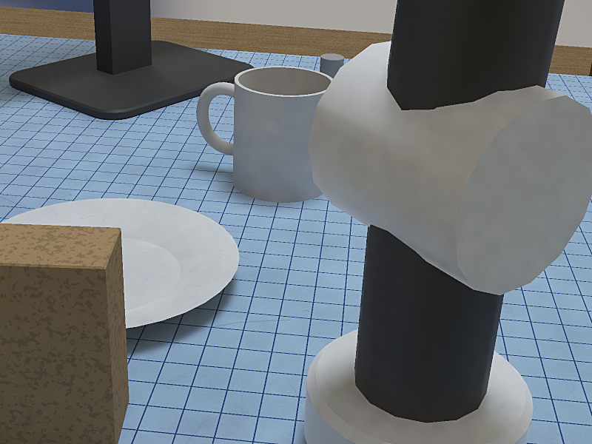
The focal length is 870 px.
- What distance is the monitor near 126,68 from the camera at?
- From the lens, the monitor near 126,68 is about 0.911 metres away.
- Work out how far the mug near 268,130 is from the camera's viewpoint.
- The mug near 268,130 sits 0.638 metres from the camera.
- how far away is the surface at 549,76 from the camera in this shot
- From the look of it, the surface at 549,76 is 1.005 metres from the camera.
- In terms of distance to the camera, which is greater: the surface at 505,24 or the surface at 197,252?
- Between the surface at 505,24 and the surface at 197,252, the object deeper in the scene is the surface at 197,252.
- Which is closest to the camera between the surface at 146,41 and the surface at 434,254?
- In the comparison between the surface at 146,41 and the surface at 434,254, the closer to the camera is the surface at 434,254.
